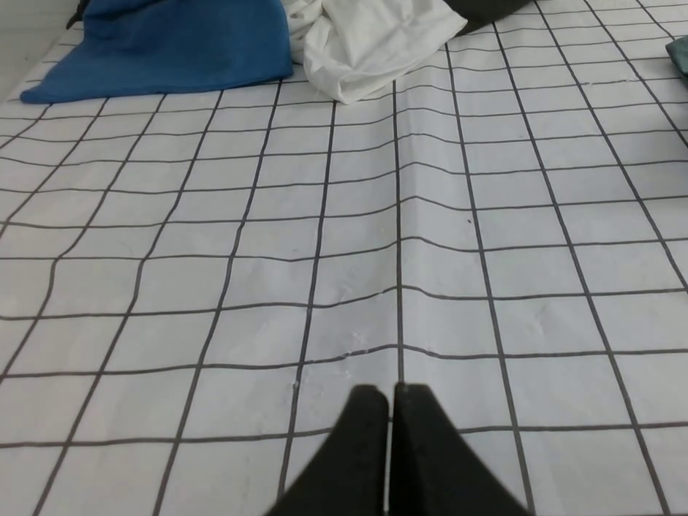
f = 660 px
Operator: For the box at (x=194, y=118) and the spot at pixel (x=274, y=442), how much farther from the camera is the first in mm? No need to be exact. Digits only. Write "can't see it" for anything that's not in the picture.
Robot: can't see it
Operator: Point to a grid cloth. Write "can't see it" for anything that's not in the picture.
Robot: (x=270, y=251)
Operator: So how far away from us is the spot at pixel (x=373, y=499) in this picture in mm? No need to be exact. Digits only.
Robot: 79
